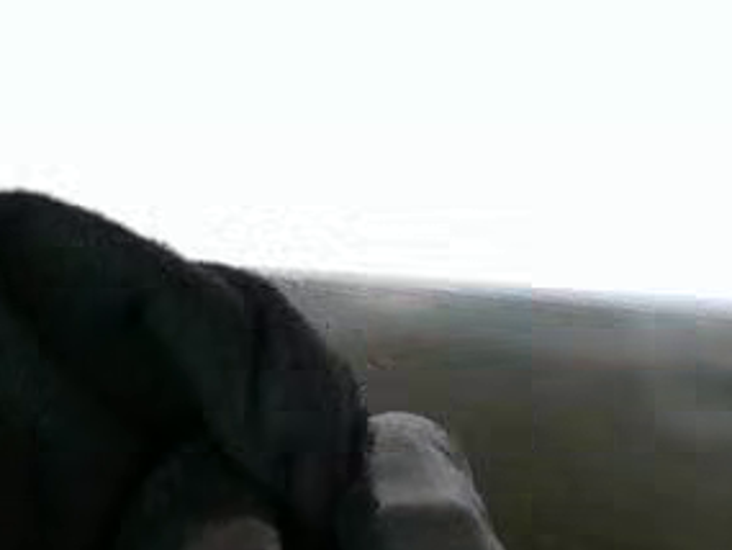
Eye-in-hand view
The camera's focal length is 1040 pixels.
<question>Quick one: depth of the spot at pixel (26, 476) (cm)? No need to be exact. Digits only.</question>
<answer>7</answer>
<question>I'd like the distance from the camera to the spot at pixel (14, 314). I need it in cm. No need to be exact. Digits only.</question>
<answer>7</answer>
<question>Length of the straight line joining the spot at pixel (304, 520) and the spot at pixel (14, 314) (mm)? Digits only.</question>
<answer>26</answer>
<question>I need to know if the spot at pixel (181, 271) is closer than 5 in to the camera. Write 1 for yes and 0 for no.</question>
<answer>1</answer>
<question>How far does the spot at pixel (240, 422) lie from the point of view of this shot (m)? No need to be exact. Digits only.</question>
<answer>0.08</answer>
